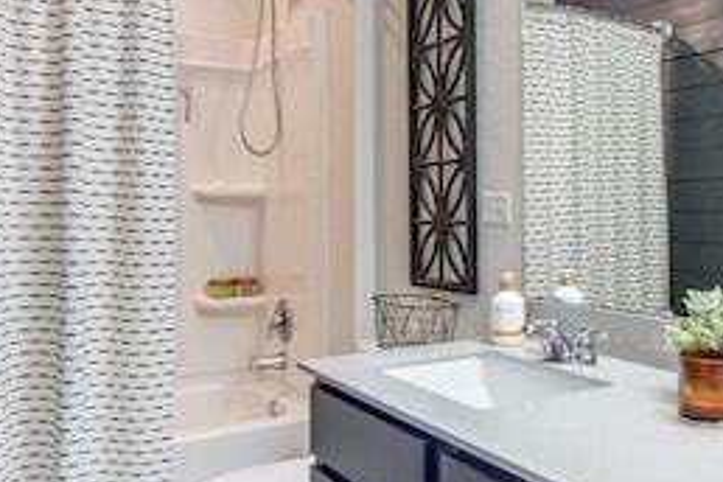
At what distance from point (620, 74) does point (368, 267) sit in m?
1.28

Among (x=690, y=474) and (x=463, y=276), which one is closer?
(x=690, y=474)

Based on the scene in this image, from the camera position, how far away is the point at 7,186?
2.27 meters

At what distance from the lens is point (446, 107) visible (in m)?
2.23

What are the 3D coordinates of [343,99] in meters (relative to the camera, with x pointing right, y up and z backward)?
(-0.04, 0.51, -2.76)

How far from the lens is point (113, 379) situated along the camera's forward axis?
7.81 feet

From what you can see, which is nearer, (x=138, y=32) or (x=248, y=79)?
(x=138, y=32)

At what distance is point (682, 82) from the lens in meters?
1.39

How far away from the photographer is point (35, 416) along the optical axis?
2.37 m

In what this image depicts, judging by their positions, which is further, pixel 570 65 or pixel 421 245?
pixel 421 245

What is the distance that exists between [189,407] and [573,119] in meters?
2.22

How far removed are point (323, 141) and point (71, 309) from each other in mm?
1029

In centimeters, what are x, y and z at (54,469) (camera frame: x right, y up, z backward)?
(-81, -63, -234)

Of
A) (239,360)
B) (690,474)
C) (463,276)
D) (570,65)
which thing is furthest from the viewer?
(239,360)

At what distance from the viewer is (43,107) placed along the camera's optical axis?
237cm

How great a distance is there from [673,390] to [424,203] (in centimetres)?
122

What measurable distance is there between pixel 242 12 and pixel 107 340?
5.72ft

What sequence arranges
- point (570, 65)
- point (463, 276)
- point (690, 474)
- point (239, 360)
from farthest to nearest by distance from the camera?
point (239, 360) → point (463, 276) → point (570, 65) → point (690, 474)

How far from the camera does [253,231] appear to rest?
3.59 metres

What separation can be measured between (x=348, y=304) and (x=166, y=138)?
0.82 meters

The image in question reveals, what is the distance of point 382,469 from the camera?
1312 mm

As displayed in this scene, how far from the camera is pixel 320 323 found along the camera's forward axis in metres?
2.94

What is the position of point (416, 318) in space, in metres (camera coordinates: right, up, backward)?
(0.19, -0.24, -2.35)
